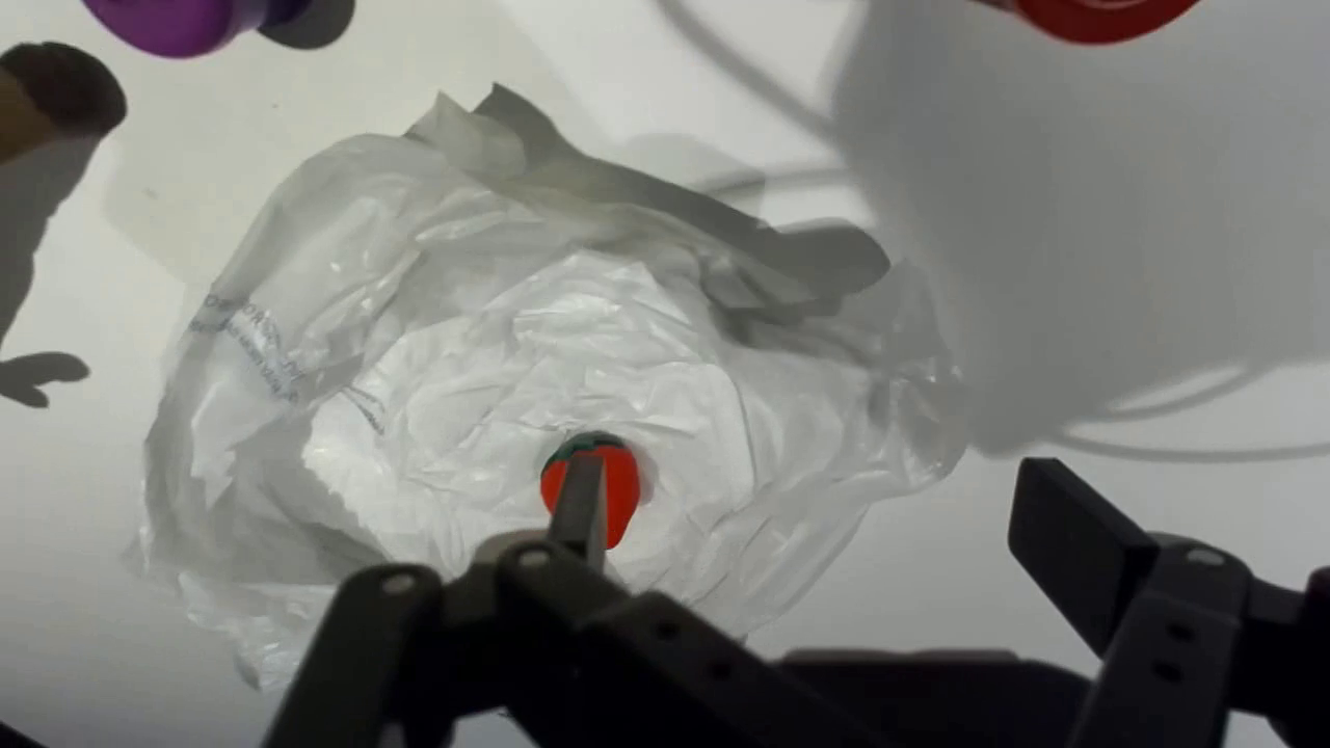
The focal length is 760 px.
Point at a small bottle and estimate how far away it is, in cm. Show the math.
Pixel: (62, 97)
Endpoints: (38, 45), (64, 137)
Size in the image = √((64 - 38)² + (137 - 45)²) = 96 px
True size ≈ 3.2 cm
Depth = focal length · true size / size in the image = 760 · 3.2 / 96 = 25.3 cm
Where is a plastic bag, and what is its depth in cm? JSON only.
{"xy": [454, 315], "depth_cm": 31.3}
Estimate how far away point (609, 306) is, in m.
0.311
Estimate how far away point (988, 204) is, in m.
0.278
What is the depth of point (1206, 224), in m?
0.275
